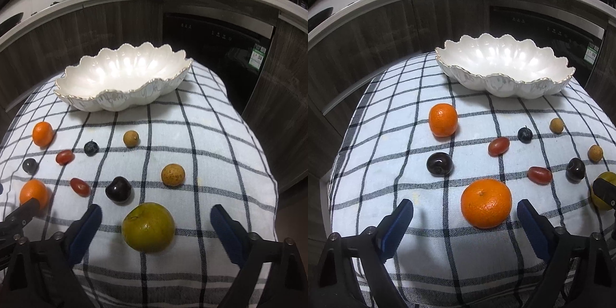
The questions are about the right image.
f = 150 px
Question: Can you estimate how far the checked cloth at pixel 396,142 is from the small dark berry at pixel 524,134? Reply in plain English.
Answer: It comes to 18.1 cm.

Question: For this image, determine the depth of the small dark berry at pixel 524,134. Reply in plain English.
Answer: 17.7 cm, roughly.

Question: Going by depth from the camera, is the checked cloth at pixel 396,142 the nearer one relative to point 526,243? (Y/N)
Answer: N

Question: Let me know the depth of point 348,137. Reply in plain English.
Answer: 21.3 cm, roughly.

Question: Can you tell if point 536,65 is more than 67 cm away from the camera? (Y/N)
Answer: N

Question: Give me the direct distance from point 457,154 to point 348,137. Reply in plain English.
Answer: The distance is about 21.3 cm.

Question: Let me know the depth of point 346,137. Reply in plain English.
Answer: Approximately 21.1 cm.

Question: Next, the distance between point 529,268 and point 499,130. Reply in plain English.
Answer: 17.6 cm

